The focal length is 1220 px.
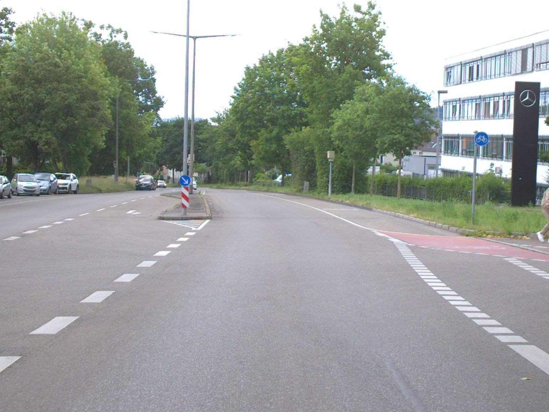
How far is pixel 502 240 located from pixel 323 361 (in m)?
21.3

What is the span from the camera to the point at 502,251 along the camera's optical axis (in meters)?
26.3

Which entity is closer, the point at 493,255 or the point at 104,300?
the point at 104,300

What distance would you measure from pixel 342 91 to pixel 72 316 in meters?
67.6

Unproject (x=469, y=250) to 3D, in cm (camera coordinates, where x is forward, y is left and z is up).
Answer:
(2631, -420, -96)

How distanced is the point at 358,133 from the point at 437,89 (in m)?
9.75

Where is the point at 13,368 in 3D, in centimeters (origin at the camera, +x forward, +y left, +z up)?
(950, 203, -125)

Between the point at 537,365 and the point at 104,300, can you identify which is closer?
the point at 537,365

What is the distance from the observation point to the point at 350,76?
261 feet

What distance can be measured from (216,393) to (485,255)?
56.3 ft

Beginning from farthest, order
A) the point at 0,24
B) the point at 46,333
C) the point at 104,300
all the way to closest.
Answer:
the point at 0,24
the point at 104,300
the point at 46,333

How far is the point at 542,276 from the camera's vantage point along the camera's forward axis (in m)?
19.4

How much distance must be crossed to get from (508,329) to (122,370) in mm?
4465

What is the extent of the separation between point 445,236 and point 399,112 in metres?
26.7

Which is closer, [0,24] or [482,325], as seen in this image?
[482,325]

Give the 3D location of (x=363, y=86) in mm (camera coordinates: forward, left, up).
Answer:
(79734, -5791, 7723)

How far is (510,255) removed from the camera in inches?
982

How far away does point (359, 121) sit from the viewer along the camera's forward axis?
6660cm

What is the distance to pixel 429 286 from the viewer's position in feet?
56.6

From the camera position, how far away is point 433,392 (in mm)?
8522

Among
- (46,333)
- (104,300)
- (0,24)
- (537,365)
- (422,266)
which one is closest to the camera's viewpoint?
(537,365)

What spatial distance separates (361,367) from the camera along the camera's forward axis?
9642 mm

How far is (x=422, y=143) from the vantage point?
2333 inches
